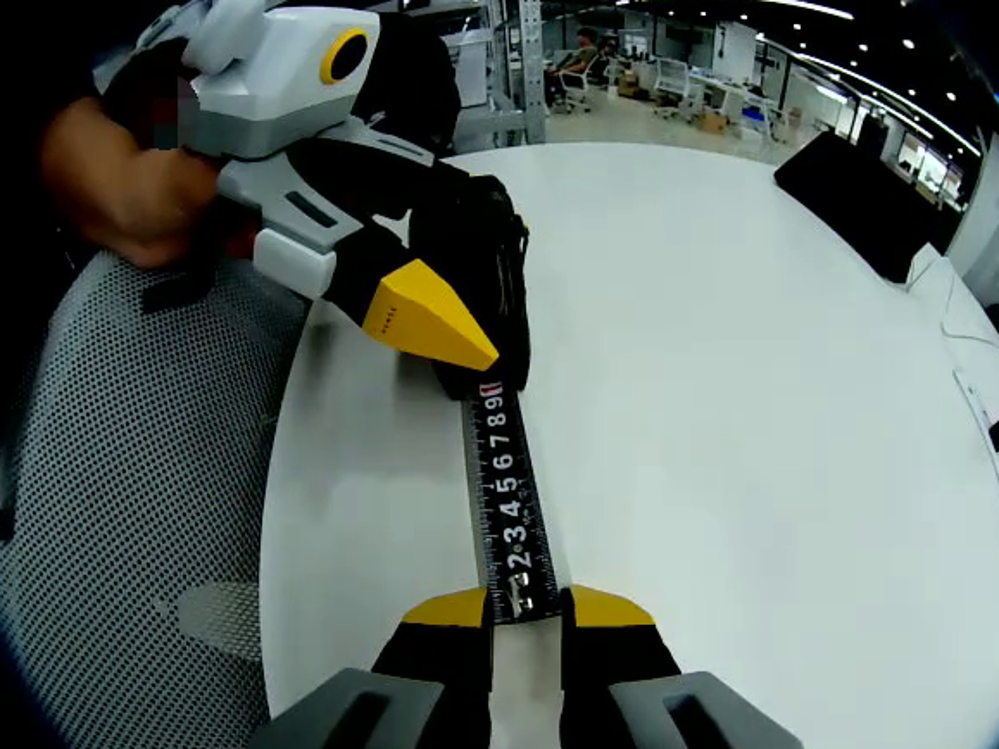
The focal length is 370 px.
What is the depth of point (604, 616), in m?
0.082
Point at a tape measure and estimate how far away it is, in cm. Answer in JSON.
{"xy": [518, 568], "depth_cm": 11.0}
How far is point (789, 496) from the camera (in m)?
0.138
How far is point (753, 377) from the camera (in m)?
0.174
